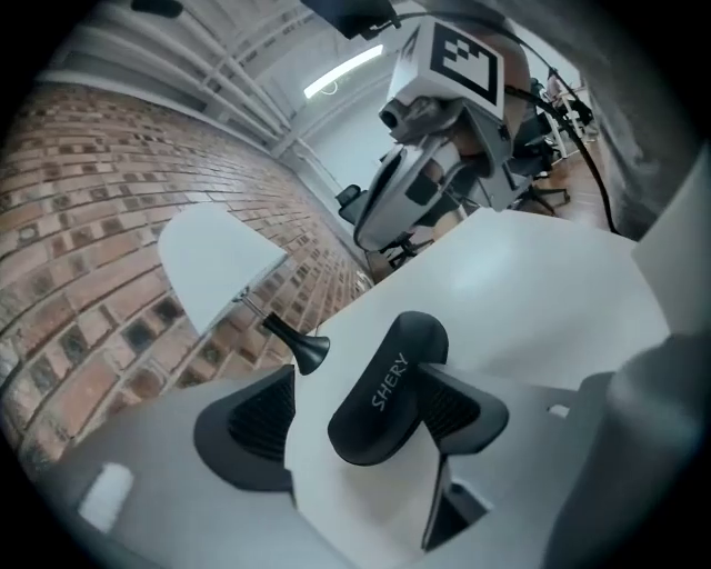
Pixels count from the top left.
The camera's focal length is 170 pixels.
> Checking: how far is the point at (241, 152) from my camera right now in cm? Format: JSON
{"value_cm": 102.5}
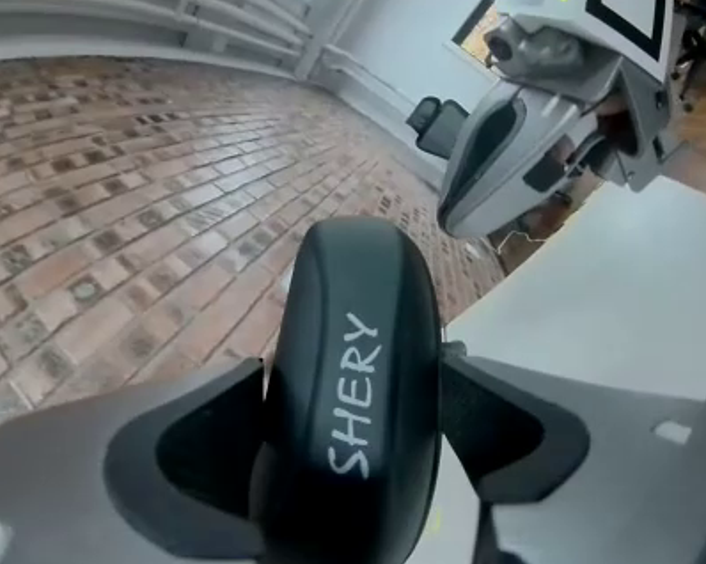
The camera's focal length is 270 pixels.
> Checking: how far is the case at (348, 433) from my camera right now in cm? Format: JSON
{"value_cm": 9.0}
